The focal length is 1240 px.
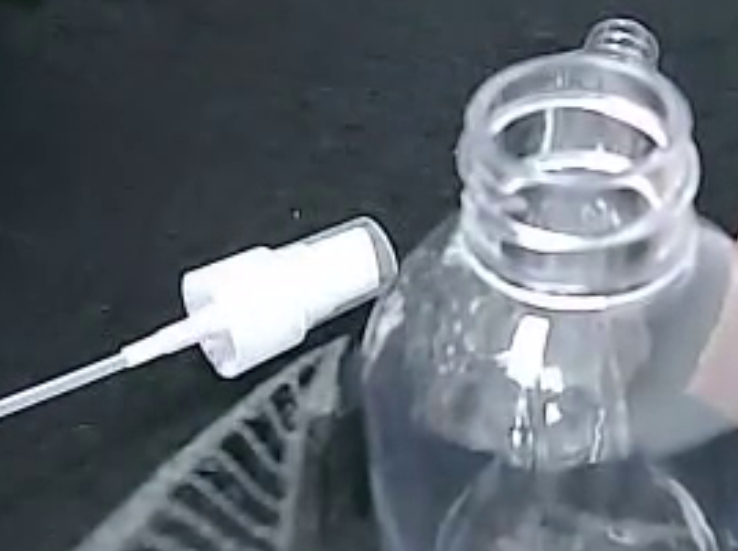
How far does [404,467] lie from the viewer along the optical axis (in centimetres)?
11.5

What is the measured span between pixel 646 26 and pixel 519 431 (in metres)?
0.271

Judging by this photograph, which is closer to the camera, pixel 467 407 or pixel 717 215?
pixel 467 407

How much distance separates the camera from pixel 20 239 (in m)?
0.301

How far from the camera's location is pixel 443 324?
0.112 meters

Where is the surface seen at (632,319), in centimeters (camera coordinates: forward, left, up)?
(10.6, -2.3, -0.4)

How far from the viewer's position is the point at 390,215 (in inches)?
12.20

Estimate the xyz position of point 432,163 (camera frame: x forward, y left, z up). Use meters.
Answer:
(0.319, -0.016, 0.029)

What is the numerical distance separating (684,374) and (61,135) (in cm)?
24.0

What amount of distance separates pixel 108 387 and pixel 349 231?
0.199ft

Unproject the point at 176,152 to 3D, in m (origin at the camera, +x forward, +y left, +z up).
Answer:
(0.318, 0.047, 0.031)

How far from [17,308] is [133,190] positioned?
0.129 ft

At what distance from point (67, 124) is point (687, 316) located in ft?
0.791

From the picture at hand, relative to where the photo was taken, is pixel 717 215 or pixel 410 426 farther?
pixel 717 215

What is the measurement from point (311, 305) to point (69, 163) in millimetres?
80

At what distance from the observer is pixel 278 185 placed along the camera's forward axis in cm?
31.4

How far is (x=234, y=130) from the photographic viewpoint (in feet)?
1.059

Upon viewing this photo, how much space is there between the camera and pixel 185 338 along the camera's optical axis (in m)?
0.271

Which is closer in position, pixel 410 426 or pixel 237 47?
pixel 410 426

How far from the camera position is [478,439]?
109 millimetres

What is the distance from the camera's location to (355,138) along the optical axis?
32.3 centimetres
